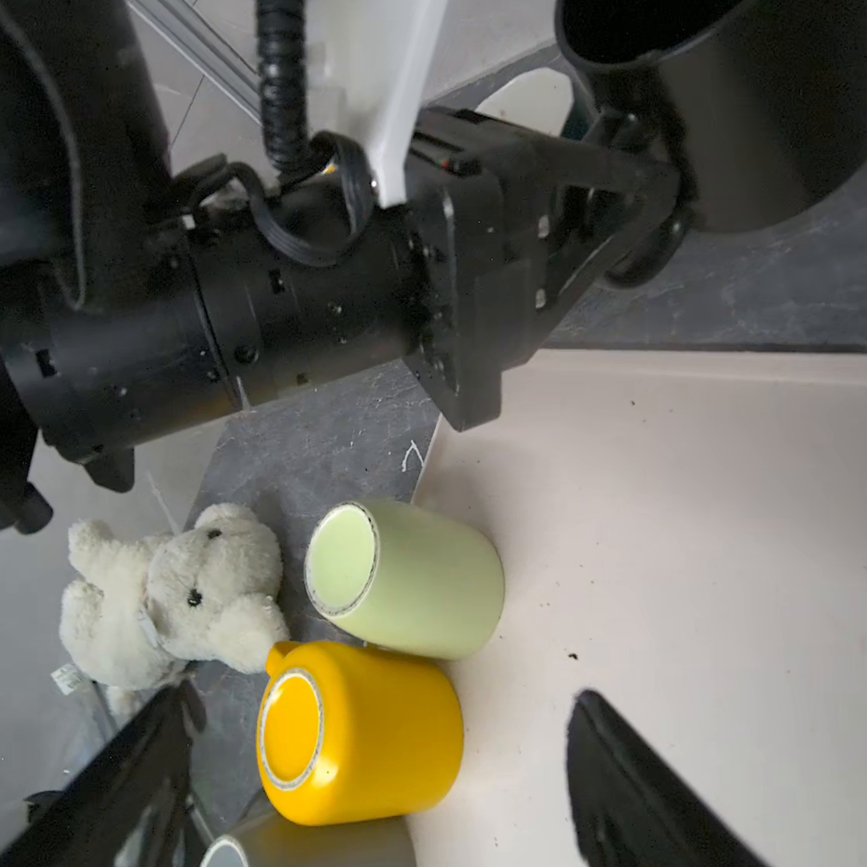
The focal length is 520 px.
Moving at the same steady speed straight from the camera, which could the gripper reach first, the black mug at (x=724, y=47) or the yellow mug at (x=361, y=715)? the black mug
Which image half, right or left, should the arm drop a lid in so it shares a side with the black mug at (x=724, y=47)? right
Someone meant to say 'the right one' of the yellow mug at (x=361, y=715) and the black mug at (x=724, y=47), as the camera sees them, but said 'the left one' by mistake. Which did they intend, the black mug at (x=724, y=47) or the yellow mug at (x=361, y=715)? the black mug
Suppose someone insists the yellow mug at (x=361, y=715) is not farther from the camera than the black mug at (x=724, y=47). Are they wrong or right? wrong
